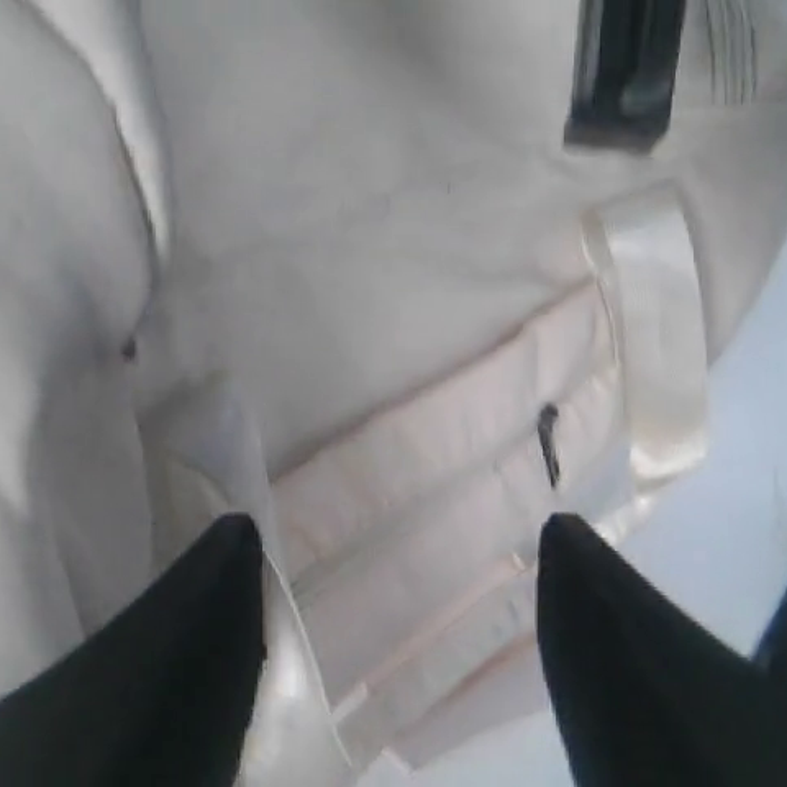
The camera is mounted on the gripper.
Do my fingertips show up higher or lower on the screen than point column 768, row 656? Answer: higher
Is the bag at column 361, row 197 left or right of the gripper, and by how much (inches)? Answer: 0.5 to the left
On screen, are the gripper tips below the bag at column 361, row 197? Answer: yes
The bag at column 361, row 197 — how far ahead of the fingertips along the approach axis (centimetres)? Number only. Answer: 19.3
